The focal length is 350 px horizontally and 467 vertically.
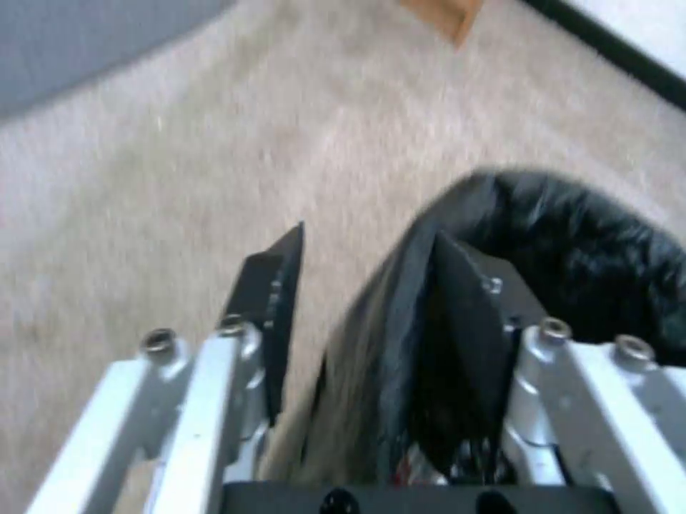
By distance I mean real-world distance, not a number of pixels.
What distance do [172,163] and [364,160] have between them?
271 millimetres

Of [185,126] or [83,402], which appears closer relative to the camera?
[83,402]

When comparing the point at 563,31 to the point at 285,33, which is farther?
the point at 563,31

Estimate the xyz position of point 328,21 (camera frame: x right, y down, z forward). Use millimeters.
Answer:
(-29, -335, 662)

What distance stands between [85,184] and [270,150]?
0.226 meters

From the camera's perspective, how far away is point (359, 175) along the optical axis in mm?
524

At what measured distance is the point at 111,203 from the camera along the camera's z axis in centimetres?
40.3

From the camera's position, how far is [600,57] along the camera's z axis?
0.894m

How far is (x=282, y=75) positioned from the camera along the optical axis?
0.568 metres

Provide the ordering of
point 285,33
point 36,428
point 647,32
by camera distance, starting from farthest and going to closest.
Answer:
point 647,32 → point 285,33 → point 36,428

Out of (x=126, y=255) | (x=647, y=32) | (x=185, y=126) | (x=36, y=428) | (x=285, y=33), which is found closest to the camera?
(x=36, y=428)

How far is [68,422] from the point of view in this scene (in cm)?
31.0

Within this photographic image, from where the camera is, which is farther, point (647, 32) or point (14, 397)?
point (647, 32)

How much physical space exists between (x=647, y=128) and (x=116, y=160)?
107.6cm

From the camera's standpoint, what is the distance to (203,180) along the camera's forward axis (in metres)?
0.449

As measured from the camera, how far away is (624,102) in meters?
0.838

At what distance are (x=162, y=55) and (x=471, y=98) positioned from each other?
1.795 ft

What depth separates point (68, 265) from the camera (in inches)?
14.30

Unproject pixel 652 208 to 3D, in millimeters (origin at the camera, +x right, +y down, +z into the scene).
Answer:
(613, -70, 685)

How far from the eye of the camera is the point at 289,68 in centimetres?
57.9

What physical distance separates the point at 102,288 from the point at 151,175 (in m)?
0.123

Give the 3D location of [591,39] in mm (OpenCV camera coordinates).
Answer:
(632, -412, 881)

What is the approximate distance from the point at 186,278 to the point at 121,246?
0.253ft
